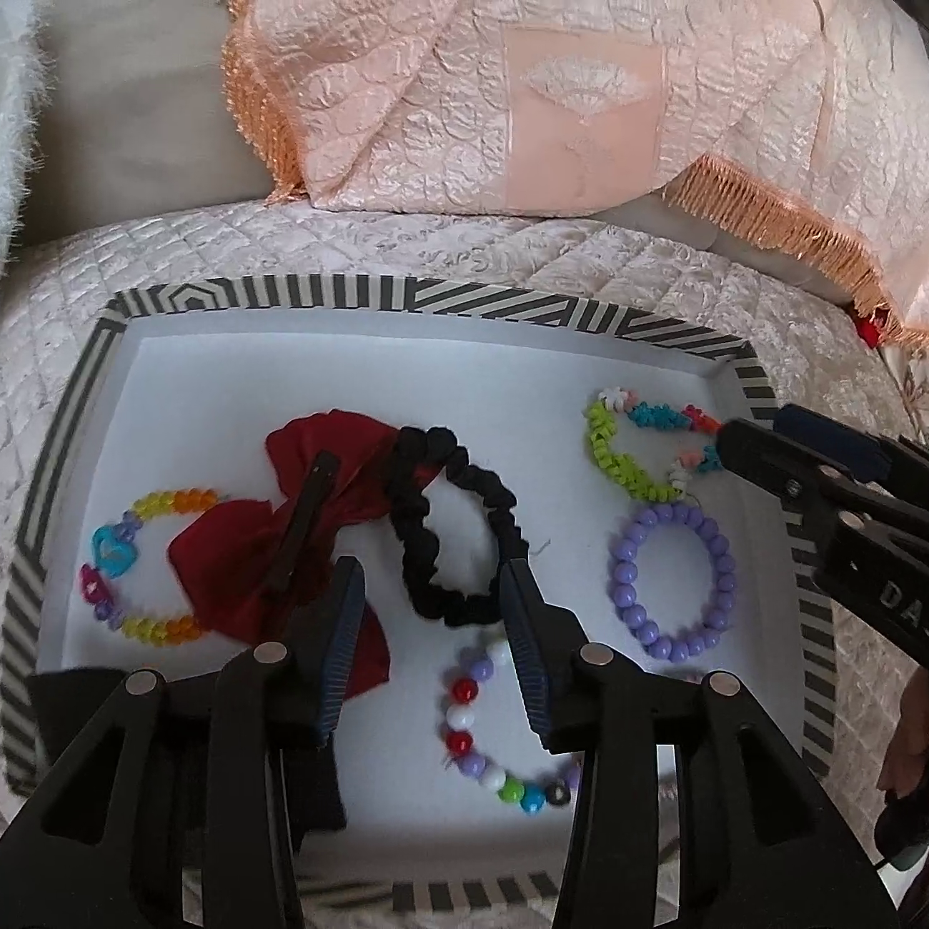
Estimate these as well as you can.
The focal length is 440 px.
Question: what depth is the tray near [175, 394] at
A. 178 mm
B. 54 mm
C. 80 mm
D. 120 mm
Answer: A

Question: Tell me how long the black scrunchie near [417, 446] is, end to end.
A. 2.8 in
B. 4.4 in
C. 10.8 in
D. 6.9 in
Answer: A

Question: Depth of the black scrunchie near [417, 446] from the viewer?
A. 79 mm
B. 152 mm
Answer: B

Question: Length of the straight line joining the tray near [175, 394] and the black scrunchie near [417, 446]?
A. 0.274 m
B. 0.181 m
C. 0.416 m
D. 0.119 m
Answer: D

